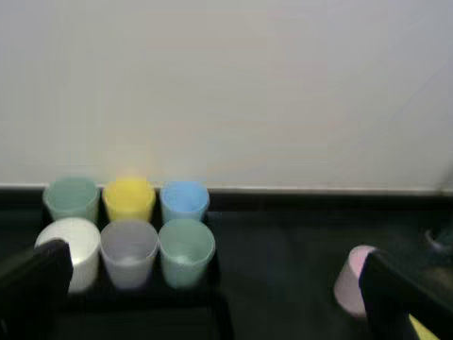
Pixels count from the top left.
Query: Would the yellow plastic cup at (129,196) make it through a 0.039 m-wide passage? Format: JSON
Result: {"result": false}
